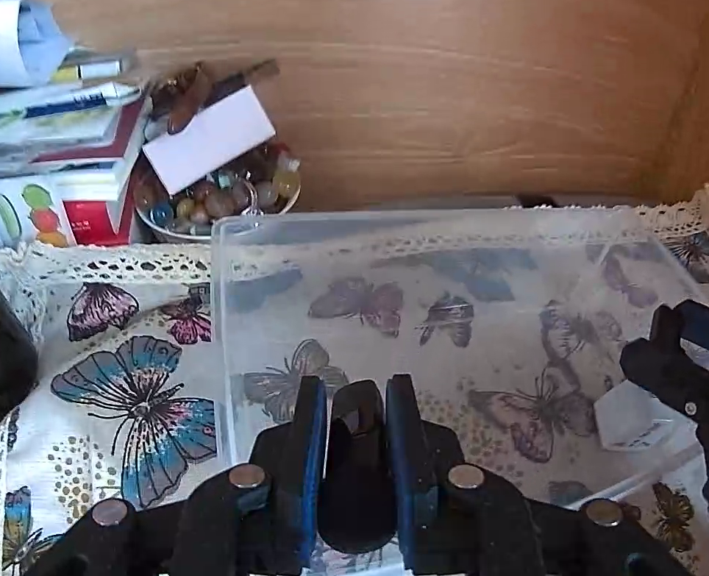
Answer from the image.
- Say which is more distant from the camera: point (434, 403) or point (215, 441).
- Point (434, 403).
- Estimate, in the real 3D scene, the distance from the small white box at (630, 427) to point (454, 477). Roughly is fine.
- 17 cm.
- For this image, determine the depth of the small white box at (630, 427). Roughly is fine.
- 19 cm.
- what is distance between point (507, 455) and point (681, 338)
Roughly is fine.
- 10 cm.
- Please tell me the depth of point (454, 477) as seen from the camera. Roughly is fine.
- 8 cm.
- Length of the straight line joining point (434, 403) and point (215, 441)? Roughly is fine.
- 11 cm.
- Order point (681, 338) and point (569, 176) by distance to the camera: which is closest?
- Point (681, 338).
